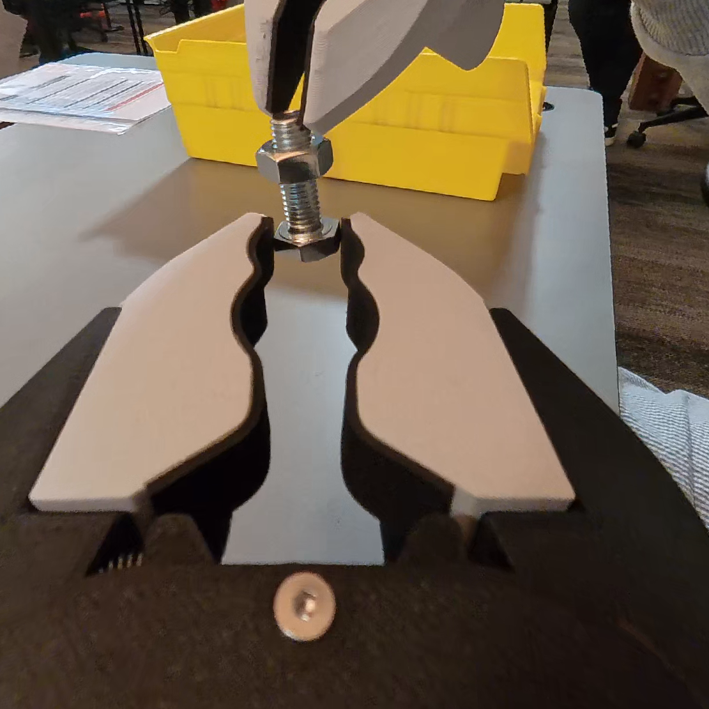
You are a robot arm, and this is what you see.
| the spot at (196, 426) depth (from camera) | 7.4 cm. |
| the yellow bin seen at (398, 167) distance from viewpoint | 36.4 cm. |
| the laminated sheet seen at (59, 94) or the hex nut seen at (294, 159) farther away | The laminated sheet. |
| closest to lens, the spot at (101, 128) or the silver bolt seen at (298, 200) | The silver bolt seen at (298, 200). |
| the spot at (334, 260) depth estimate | 31.7 cm. |
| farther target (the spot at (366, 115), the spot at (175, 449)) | The spot at (366, 115). |
